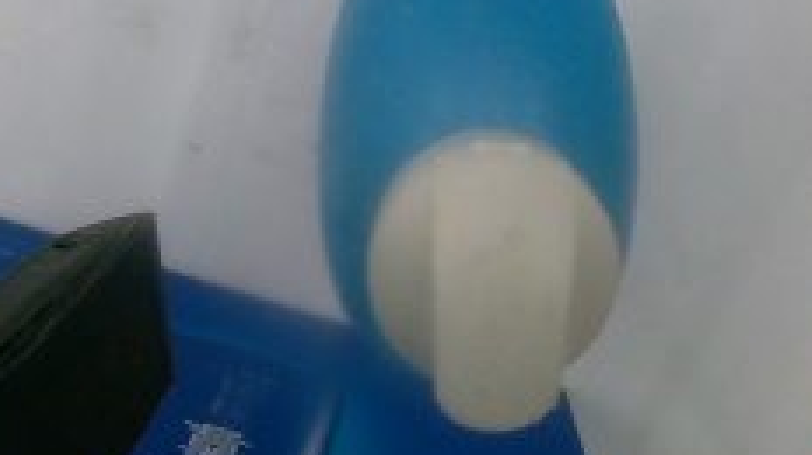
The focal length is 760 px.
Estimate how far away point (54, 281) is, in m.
0.079
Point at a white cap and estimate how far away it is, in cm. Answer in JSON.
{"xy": [495, 264], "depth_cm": 8.9}
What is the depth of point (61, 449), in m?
0.073
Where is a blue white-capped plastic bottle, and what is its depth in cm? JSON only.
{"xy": [474, 141], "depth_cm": 9.9}
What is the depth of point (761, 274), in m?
0.308
